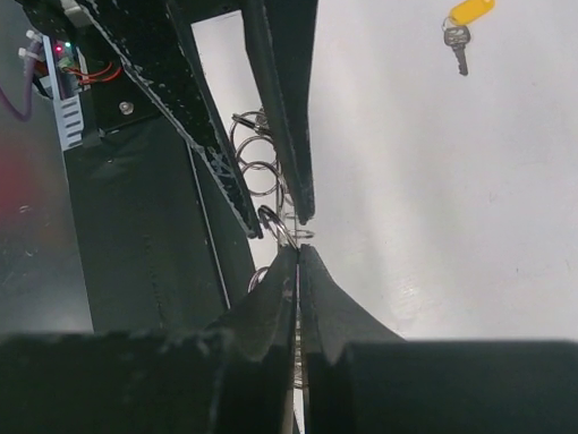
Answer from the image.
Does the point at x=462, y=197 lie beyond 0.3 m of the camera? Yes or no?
yes

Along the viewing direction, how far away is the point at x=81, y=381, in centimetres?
3.2 cm

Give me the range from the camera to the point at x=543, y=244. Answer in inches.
15.2 in

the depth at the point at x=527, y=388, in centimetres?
3.1 cm

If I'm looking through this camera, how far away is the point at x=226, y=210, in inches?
17.1 in

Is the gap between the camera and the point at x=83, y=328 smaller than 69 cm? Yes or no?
yes

